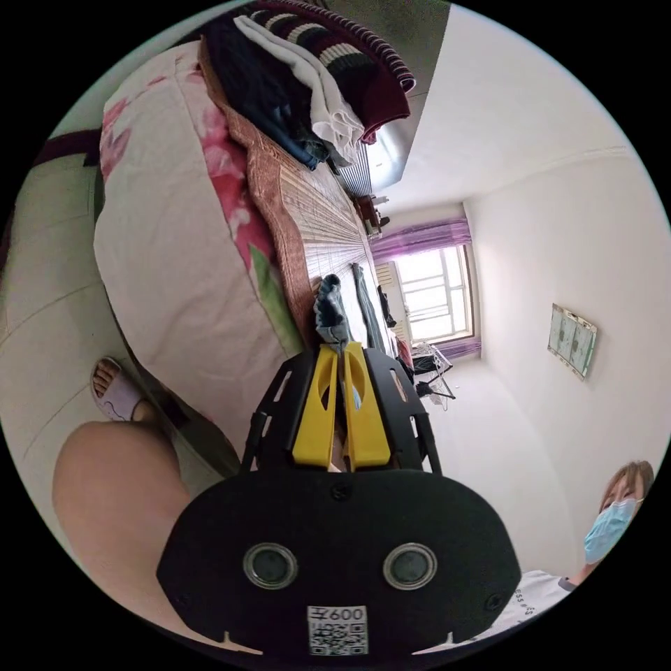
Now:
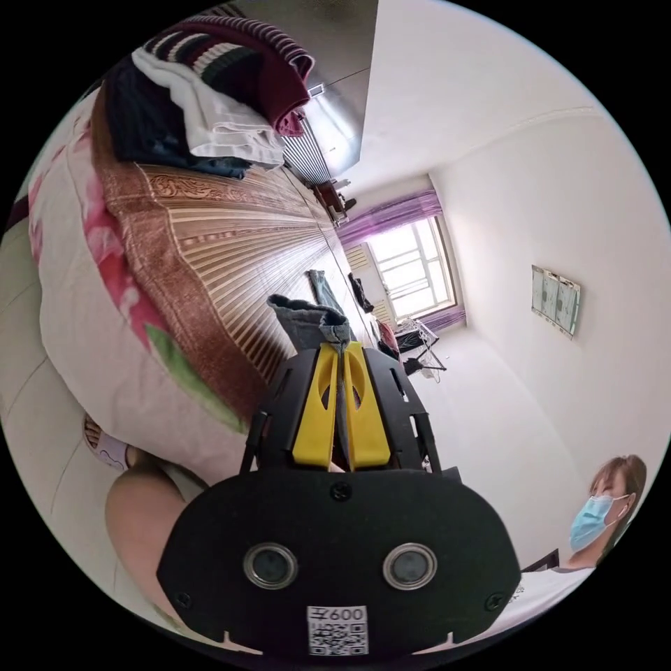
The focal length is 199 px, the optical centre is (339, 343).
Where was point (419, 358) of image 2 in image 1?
[429, 383]
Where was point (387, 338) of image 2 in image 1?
[404, 356]
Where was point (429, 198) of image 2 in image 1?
[460, 227]
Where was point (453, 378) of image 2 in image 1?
[461, 407]
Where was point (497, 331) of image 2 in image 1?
[510, 366]
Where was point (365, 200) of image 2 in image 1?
[399, 221]
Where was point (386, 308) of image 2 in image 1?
[403, 329]
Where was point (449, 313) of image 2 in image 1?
[465, 343]
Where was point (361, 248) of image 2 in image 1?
[387, 266]
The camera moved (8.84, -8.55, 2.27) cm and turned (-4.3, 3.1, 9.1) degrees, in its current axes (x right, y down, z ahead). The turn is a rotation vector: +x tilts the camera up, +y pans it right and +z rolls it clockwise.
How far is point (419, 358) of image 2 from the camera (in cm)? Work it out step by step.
Match in image 1: (429, 383)
Lens distortion: too large to triangulate
Depth: about 408.0 cm
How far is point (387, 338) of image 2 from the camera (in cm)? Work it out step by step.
Match in image 1: (404, 356)
Lens distortion: small
Corrected for the turn = (404, 356) rotated by (4.3, -3.1, -9.1) degrees = (392, 332)
Disparity in y = 332 - 338 = -6 px, too small to triangulate
Depth: about 244.7 cm
